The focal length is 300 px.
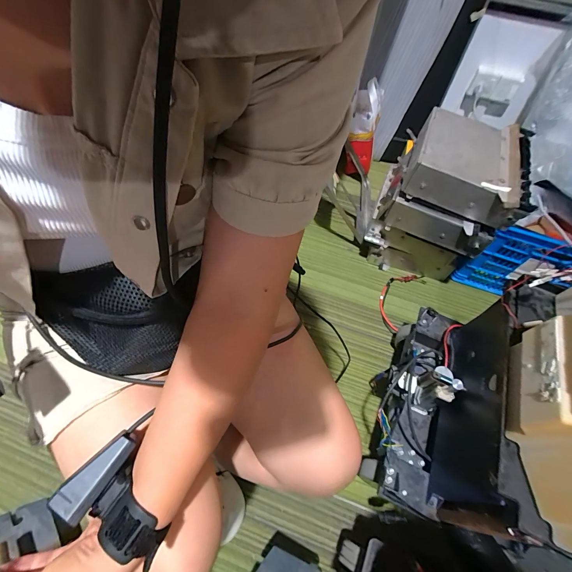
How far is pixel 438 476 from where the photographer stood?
1.757ft

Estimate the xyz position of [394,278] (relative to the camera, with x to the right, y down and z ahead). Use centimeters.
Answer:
(37.0, -2.5, 101.2)

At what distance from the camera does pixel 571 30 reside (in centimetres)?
111.0

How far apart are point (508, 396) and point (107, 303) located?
1.666 feet

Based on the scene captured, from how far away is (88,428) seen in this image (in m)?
0.299

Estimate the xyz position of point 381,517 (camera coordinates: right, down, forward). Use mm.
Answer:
(176, 427, 548)

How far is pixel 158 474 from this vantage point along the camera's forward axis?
237mm

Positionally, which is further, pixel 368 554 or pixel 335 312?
pixel 335 312

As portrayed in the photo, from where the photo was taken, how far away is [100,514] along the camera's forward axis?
0.243 meters

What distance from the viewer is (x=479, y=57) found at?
1.232 m

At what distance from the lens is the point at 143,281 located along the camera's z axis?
0.216 meters

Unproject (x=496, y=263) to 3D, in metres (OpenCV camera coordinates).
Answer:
(0.649, -0.070, 0.913)

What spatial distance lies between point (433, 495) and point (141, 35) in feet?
2.314

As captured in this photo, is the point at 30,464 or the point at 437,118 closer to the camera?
the point at 30,464

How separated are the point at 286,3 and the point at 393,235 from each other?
33.66 inches

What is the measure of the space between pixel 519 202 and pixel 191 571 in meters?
0.832

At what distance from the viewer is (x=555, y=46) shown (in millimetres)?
1130

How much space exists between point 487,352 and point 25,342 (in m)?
0.683

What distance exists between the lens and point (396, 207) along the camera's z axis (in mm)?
794

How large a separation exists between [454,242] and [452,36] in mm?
834

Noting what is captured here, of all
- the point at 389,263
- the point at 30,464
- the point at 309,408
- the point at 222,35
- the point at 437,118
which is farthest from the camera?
the point at 389,263

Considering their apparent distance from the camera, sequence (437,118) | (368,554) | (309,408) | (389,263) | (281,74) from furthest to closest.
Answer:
(389,263)
(437,118)
(368,554)
(309,408)
(281,74)
